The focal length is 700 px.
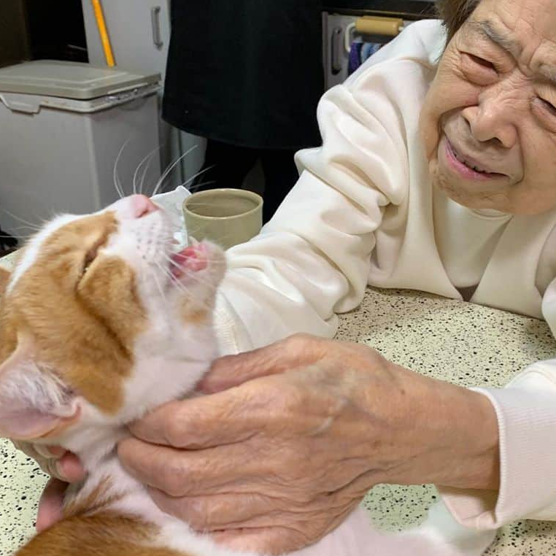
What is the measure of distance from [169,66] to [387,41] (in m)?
0.72

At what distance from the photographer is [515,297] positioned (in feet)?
3.33

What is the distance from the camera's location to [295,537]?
65cm

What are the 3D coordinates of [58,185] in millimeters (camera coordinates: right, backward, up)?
(-806, -2603, 340)

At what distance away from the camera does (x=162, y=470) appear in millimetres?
633

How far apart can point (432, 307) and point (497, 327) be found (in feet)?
0.33

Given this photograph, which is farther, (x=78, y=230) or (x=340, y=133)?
(x=340, y=133)

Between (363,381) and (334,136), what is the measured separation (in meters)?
0.51

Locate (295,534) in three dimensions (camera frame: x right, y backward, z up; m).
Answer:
(0.02, -0.65, -0.23)

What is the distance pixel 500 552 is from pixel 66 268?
0.50 m

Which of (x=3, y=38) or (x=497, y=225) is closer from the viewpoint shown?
(x=497, y=225)

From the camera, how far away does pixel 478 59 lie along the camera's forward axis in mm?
865

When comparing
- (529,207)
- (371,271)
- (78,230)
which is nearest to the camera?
(78,230)

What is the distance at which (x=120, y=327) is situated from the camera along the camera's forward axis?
67 cm

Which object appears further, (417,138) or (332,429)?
(417,138)

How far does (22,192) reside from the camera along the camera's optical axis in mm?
2699

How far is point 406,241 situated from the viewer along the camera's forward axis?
1.06 meters

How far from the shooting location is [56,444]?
67 cm

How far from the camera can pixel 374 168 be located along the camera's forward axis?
1.03 meters

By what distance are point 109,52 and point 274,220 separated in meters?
2.02

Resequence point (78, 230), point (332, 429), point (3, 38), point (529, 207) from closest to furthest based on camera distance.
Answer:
point (332, 429) < point (78, 230) < point (529, 207) < point (3, 38)

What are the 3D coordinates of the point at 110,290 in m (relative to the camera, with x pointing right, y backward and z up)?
(-0.16, -0.68, -0.01)

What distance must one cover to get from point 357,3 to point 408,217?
4.30ft
